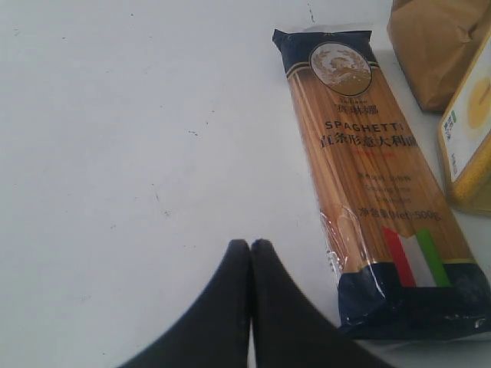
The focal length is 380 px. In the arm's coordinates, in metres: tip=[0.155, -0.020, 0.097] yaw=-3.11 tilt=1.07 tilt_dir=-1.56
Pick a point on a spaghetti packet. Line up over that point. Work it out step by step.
Spaghetti packet: pixel (413, 284)
Where the gripper would land: (239, 362)
Error right in the picture: about 0.070 m
Error up in the picture: about 0.013 m
Picture right, in the arm's axes = (cos(yaw), sin(yaw)) = (cos(-3.11), sin(-3.11)) = (-1.000, -0.032)
Picture up, in the arm's axes = (-sin(yaw), cos(yaw)) = (0.032, -1.000)
Move = error right * picture right + error up * picture up = 0.070 * (-1.000, -0.032) + 0.013 * (0.032, -1.000) = (-0.070, -0.015) m
New position = tip + move = (0.155, -0.020) + (-0.070, -0.015) = (0.085, -0.035) m
Length of the move = sqrt((-0.070)^2 + (-0.015)^2) = 0.072 m
Lined up before moving (within 0.02 m)? 0.072 >= 0.02, so no
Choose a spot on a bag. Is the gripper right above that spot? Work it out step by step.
Bag: pixel (437, 34)
Where the gripper would land: (239, 362)
Error right in the picture: about 0.155 m
Error up in the picture: about 0.225 m
Picture right, in the arm's axes = (cos(yaw), sin(yaw)) = (cos(-3.11), sin(-3.11)) = (-1.000, -0.032)
Picture up, in the arm's axes = (-sin(yaw), cos(yaw)) = (0.032, -1.000)
Move = error right * picture right + error up * picture up = 0.155 * (-1.000, -0.032) + 0.225 * (0.032, -1.000) = (-0.148, -0.230) m
New position = tip + move = (0.155, -0.020) + (-0.148, -0.230) = (0.007, -0.250) m
Length of the move = sqrt((-0.148)^2 + (-0.230)^2) = 0.274 m
Lined up (within 0.02 m)? 0.274 >= 0.02, so no
